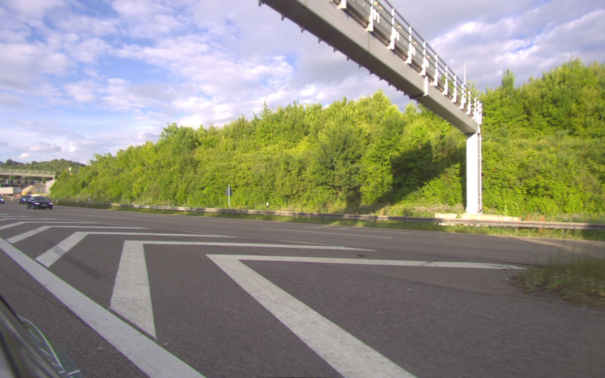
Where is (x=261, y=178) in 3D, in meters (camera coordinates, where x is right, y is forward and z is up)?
(-3.88, 33.43, 1.02)

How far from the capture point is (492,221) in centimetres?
1745

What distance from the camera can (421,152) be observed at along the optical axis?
87.2ft

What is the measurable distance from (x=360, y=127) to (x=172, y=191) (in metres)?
24.2

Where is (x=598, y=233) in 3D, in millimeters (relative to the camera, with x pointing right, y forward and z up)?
(14739, 15391, -2187)

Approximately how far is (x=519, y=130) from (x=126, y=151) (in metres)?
74.9

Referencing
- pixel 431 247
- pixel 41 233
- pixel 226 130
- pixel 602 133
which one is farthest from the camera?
pixel 226 130

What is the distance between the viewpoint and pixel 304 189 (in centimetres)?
3013

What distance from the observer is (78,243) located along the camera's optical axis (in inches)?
393

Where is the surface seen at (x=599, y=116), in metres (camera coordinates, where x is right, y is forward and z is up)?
(25.25, 26.34, 5.81)

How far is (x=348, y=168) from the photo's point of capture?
27.4m

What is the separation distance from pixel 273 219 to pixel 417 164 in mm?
12323

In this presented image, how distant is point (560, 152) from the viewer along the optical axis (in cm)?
2105

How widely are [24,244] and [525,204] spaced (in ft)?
86.5

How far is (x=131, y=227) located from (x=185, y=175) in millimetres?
28511

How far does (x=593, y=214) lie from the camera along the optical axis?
1921cm

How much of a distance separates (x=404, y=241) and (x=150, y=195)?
4075cm

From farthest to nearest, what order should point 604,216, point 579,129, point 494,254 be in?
1. point 579,129
2. point 604,216
3. point 494,254

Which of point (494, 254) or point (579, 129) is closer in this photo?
point (494, 254)

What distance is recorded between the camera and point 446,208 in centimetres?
2295

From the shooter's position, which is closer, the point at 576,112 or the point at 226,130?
the point at 576,112

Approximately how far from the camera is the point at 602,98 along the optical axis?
2631 cm

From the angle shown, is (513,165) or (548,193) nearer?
(548,193)
